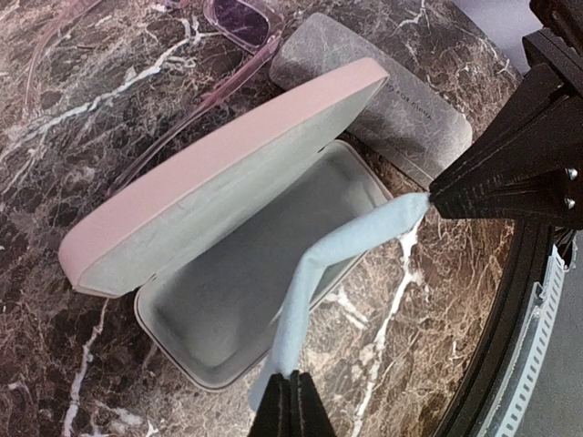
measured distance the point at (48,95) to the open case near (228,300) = 183 mm
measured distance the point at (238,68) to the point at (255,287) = 151 mm
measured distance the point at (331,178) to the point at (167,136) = 108 mm
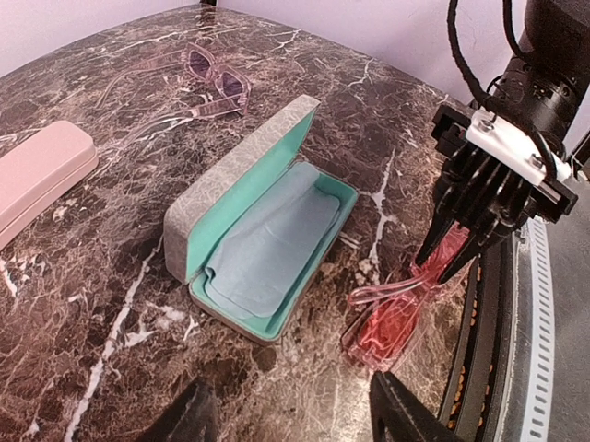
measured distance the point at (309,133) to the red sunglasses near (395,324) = 224 mm
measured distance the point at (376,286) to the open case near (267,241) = 91 mm
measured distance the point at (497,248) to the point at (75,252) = 399 mm
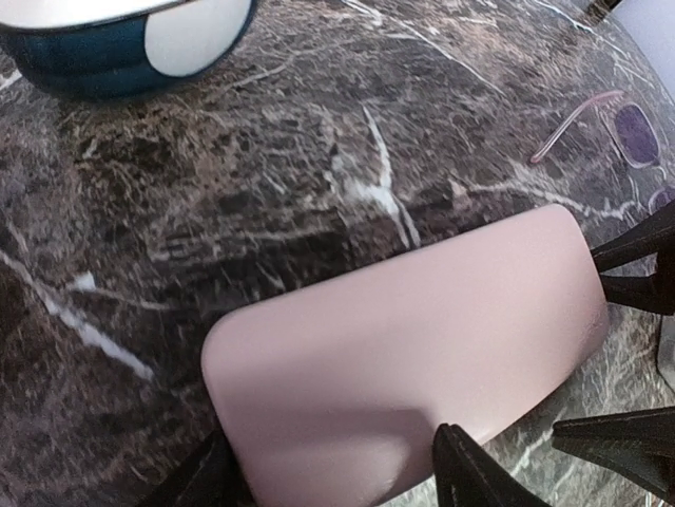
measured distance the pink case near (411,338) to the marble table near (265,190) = 78 mm
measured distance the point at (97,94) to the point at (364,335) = 118 mm
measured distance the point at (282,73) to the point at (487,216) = 120 mm
